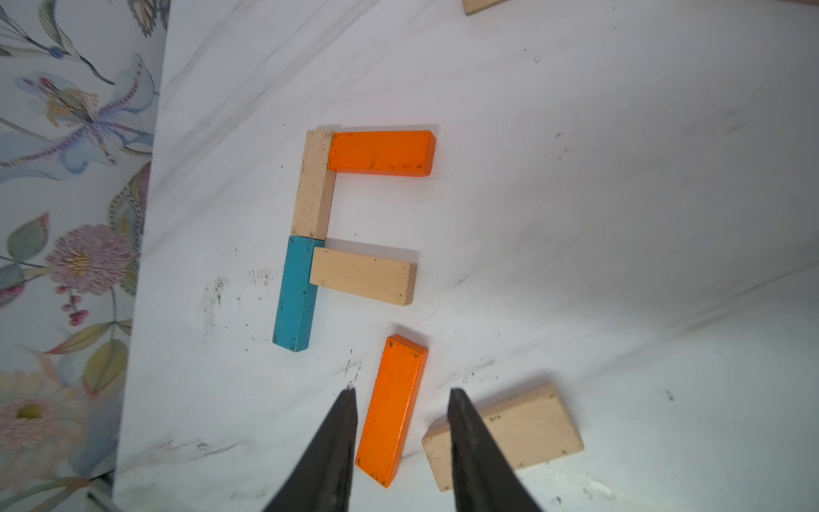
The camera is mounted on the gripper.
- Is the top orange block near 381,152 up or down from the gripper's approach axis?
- To aim directly at the top orange block near 381,152, the end effector must shift, in its own frame, up.
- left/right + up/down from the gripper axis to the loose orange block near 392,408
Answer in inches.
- Aligning the claw with the loose orange block near 392,408 in the gripper's own frame takes 0.3 inches to the left and 3.8 inches down.
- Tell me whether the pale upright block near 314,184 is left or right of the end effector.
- left
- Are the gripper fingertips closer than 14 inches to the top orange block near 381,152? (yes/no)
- Yes.
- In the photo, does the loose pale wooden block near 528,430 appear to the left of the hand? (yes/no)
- No.
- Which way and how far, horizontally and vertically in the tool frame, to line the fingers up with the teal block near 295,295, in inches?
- In the gripper's own frame, pointing the fingers straight at the teal block near 295,295 calls for a shift of 3.6 inches to the left and 2.2 inches down.
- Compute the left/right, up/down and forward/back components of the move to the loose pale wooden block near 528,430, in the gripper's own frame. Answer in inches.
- The hand-frame displacement from the fingertips to the loose pale wooden block near 528,430 is 2.8 inches to the right, 2.7 inches down and 1.5 inches forward.
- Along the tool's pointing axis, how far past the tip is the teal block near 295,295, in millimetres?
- It's 136 millimetres.
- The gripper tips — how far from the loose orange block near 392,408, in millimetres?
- The fingertips are 118 millimetres from the loose orange block near 392,408.
